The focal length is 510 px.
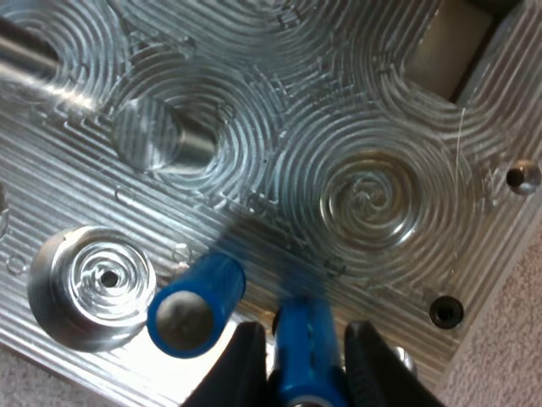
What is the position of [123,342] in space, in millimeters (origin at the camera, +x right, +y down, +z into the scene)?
(-50, 43, 170)

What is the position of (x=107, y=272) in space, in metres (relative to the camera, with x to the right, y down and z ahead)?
(-0.056, 0.020, 0.170)

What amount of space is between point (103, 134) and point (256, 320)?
0.250 feet

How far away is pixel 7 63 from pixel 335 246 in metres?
0.110

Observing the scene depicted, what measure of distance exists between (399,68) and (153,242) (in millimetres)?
95

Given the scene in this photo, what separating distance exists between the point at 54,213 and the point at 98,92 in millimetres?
41

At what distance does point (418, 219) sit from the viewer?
16.2 cm

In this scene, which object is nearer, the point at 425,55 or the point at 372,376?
the point at 372,376

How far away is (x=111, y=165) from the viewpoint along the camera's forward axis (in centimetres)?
16.5

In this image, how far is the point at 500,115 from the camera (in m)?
0.161

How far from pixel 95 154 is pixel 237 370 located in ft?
0.349

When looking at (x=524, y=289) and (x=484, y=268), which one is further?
(x=524, y=289)

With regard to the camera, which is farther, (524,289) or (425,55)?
(524,289)

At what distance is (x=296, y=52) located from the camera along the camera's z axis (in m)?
0.160

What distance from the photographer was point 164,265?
16.7 cm

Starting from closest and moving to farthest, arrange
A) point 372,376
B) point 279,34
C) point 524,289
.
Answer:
1. point 372,376
2. point 279,34
3. point 524,289

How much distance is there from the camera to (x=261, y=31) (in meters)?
0.160

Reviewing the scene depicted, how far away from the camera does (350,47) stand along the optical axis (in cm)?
16.0

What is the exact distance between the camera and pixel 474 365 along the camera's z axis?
0.728ft

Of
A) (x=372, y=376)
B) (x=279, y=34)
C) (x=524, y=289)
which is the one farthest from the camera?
(x=524, y=289)

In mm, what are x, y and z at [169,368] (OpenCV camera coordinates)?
(-35, 51, 168)

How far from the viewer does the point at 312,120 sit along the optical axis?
0.528ft

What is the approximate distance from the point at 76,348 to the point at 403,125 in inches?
5.00
